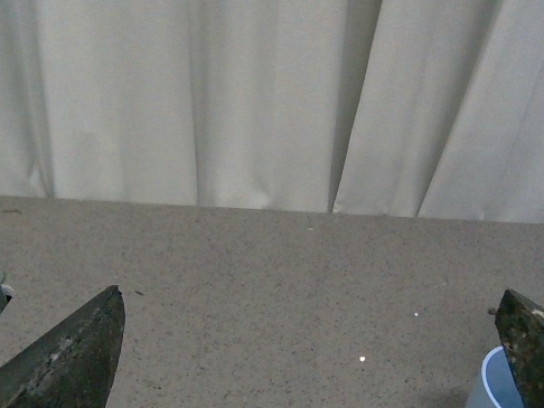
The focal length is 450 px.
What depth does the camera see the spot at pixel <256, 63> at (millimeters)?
550
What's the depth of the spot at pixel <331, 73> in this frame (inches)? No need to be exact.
22
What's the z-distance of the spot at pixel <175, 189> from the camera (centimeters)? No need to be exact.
64
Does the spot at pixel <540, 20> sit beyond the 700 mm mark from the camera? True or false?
false
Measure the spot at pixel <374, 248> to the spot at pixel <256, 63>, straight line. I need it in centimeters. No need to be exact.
28
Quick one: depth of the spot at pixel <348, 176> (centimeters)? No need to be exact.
62
